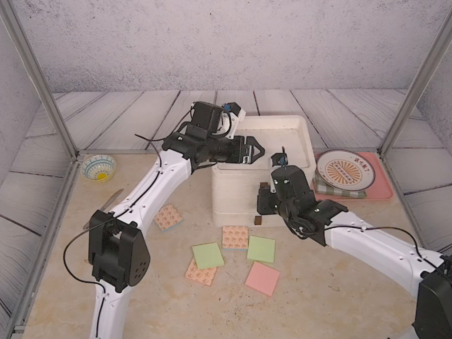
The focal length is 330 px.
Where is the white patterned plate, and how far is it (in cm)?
(349, 170), 116.1 cm
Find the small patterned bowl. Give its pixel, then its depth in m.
(99, 168), 1.174 m
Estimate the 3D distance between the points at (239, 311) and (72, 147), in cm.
84.8
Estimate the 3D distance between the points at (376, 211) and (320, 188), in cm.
19.0
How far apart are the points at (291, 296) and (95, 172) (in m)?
0.77
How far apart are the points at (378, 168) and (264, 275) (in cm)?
59.9
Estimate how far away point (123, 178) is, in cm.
116.0
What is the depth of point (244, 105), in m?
1.13
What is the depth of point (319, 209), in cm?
63.4
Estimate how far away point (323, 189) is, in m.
1.10
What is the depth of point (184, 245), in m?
0.98
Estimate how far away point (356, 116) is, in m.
1.17
